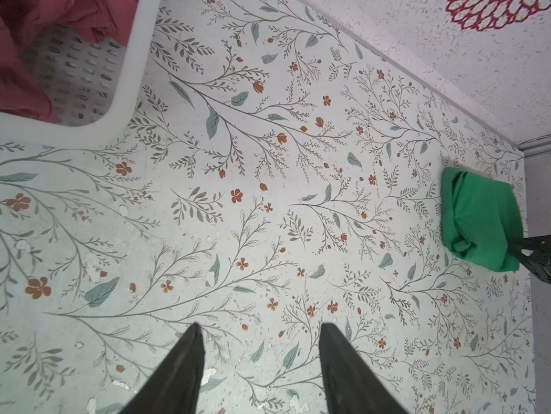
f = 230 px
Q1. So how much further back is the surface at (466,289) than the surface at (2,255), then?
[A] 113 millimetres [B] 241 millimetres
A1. [B]

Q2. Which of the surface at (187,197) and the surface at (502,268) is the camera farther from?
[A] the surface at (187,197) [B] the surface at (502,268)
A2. [B]

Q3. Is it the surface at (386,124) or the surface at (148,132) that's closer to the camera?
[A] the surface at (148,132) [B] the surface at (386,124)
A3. [A]

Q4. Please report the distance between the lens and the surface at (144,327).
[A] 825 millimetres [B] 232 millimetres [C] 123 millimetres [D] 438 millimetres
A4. [B]

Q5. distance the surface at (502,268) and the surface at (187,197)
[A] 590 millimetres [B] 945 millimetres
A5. [A]

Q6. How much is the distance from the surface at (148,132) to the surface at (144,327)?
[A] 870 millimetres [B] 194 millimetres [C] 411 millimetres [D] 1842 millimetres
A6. [B]

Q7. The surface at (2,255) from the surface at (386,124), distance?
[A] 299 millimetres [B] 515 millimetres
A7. [B]

